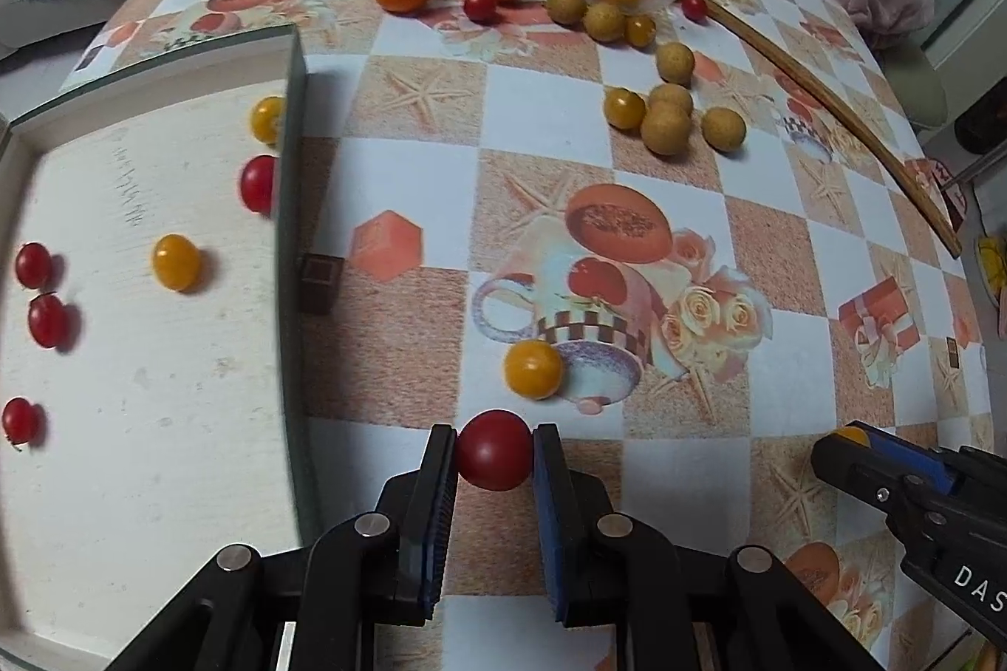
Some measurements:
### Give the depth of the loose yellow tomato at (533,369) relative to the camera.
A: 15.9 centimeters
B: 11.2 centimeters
A

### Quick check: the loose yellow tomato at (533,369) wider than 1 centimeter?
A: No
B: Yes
B

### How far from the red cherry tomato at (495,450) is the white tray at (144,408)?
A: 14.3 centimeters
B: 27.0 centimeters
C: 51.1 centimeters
A

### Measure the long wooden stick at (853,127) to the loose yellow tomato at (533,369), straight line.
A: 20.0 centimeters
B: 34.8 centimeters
B

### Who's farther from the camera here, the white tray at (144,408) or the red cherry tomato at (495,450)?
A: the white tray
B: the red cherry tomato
A

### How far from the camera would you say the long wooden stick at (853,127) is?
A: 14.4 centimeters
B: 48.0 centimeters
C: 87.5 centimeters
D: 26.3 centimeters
D

